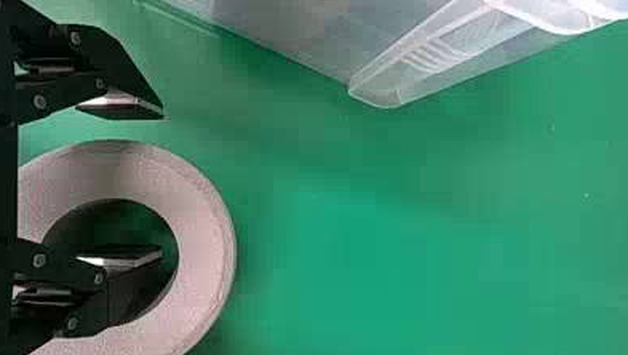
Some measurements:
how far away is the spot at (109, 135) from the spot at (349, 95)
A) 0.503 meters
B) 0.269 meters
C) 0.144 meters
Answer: C)
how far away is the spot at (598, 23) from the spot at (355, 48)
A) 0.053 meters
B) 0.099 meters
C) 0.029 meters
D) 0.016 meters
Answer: B)
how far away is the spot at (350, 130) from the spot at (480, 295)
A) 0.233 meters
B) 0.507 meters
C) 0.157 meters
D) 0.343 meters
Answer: C)
